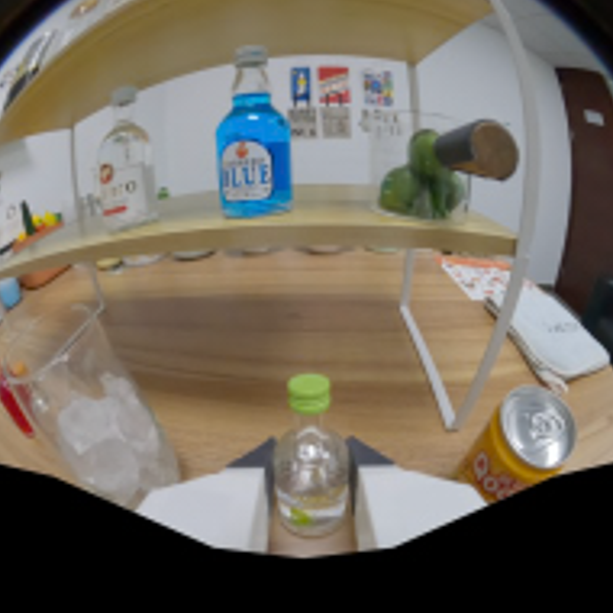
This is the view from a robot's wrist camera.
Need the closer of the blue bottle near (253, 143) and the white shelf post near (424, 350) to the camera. the blue bottle
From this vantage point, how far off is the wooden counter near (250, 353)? 29.3 centimetres
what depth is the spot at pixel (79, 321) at 10.9 centimetres
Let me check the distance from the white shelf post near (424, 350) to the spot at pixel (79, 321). 29.8 centimetres
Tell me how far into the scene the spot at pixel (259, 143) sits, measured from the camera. 11.4 centimetres
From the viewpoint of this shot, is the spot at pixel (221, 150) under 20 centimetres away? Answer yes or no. yes
